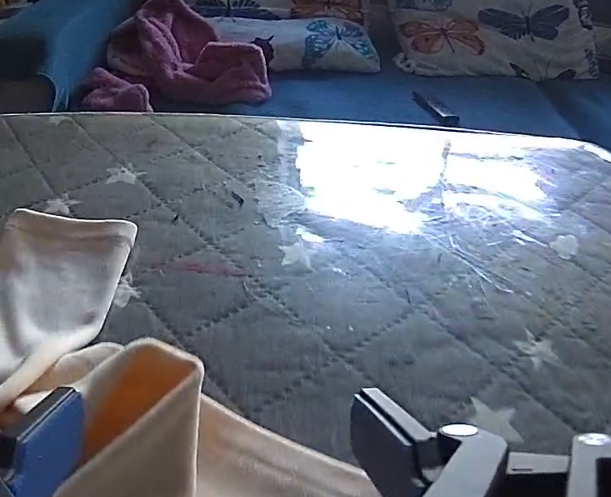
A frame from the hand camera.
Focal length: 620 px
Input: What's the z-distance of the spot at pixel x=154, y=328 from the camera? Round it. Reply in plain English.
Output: Roughly 0.30m from the viewpoint.
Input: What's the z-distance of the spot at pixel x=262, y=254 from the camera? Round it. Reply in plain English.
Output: Roughly 0.35m from the viewpoint.
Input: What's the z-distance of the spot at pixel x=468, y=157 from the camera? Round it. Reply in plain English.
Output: Roughly 0.45m from the viewpoint.
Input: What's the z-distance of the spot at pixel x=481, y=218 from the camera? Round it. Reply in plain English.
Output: Roughly 0.38m from the viewpoint.
